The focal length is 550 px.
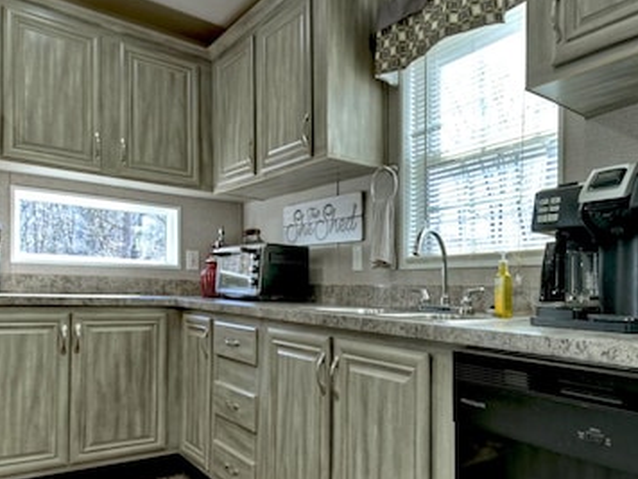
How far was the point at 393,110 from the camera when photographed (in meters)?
2.62

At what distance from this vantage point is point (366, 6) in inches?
104

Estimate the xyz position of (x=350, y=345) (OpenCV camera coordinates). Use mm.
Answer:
(101, 326, 1656)

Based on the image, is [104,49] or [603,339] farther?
[104,49]

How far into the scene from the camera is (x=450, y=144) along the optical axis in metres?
2.31

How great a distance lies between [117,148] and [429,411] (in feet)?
8.53

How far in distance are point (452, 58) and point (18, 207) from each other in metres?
2.53

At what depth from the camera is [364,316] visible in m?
1.61

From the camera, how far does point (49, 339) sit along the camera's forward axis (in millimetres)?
2791

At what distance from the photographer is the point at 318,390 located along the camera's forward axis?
5.92 ft

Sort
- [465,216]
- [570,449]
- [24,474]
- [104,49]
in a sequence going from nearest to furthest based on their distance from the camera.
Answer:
[570,449], [465,216], [24,474], [104,49]

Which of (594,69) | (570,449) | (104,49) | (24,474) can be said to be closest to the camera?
(570,449)

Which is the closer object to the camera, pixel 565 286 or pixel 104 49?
pixel 565 286

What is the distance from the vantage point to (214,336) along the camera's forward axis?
2623 millimetres

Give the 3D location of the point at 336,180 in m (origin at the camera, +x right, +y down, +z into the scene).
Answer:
(0.10, -0.30, 2.90)

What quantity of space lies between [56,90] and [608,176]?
2901mm

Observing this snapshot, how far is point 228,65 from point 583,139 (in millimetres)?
2270

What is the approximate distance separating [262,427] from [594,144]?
1.58 m

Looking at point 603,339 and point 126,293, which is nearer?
point 603,339

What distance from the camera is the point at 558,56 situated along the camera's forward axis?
57.3 inches

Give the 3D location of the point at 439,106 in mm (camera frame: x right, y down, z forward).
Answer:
(536, -572, 2392)

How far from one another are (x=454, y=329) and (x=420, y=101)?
4.89 ft

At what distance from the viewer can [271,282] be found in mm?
2897
